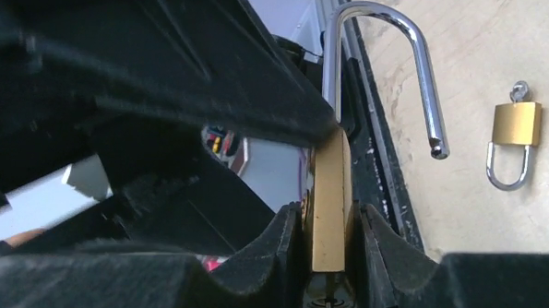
the small brass padlock breadth: 3.5 cm
the small brass padlock length estimate: 8.2 cm
range to the small brass padlock: 29.4 cm
